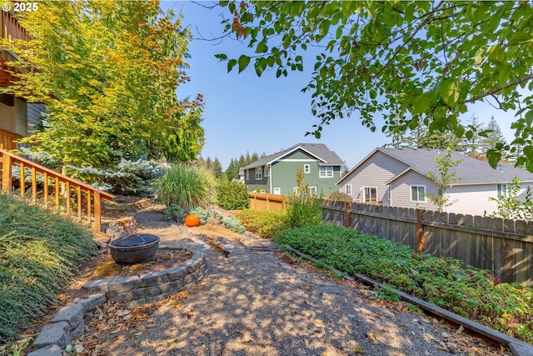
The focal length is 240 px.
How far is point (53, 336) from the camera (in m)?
1.871
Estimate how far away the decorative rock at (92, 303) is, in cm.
245.4
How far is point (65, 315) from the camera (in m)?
2.130
